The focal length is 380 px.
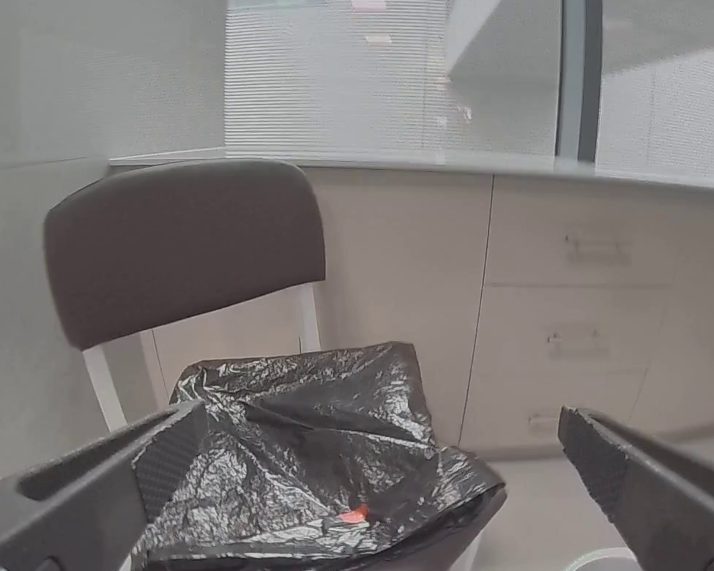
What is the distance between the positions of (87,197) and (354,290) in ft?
1.683

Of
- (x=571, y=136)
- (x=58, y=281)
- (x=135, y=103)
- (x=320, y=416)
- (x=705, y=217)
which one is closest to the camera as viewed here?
(x=58, y=281)

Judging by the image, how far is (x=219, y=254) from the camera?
1.625 ft

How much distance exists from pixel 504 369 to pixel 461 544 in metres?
0.499

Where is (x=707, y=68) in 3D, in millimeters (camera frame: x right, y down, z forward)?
(1263, -729, 886)

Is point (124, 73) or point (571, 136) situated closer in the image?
point (124, 73)

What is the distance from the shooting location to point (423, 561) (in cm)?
34.0

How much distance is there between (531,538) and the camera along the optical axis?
2.462 feet

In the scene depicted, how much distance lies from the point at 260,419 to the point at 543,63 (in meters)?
1.271

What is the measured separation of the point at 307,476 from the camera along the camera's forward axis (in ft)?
1.436

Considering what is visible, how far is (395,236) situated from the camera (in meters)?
0.717

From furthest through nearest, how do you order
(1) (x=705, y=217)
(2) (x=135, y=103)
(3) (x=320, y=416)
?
(2) (x=135, y=103)
(1) (x=705, y=217)
(3) (x=320, y=416)

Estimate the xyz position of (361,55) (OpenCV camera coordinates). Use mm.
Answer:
(9, -733, 1072)

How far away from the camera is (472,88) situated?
1078mm

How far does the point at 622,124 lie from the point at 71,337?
4.791 ft

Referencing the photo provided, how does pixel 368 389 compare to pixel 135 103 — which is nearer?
pixel 368 389

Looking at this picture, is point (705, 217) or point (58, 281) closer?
point (58, 281)

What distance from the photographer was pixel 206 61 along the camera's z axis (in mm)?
991

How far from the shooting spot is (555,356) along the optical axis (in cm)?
78.1

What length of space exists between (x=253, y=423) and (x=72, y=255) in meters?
0.323

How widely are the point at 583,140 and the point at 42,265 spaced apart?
1373mm

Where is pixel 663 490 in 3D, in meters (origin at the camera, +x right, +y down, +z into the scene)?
(0.057, 0.041, 0.055)

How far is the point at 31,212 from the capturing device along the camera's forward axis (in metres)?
0.530
